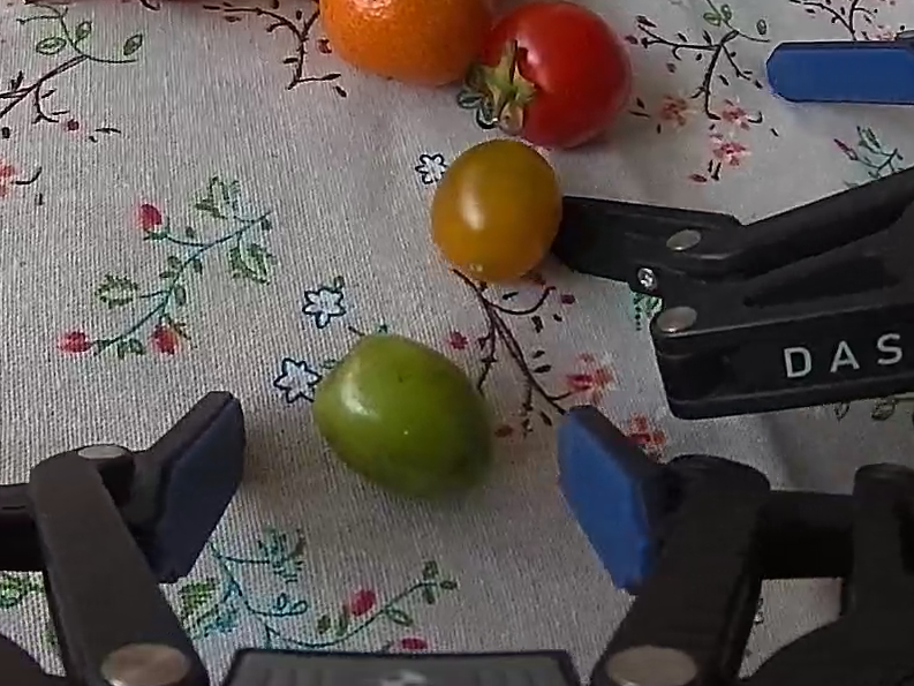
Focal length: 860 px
If the image were flipped so that left becomes right, which side of the green fruit at <405, 413> would the red tomato at <560, 70> be on, left or right? -> Left
If the red tomato at <560, 70> had been mistakenly moved to exactly where the green fruit at <405, 413> is, which way would it need to go back in the image, right or left? -> Right
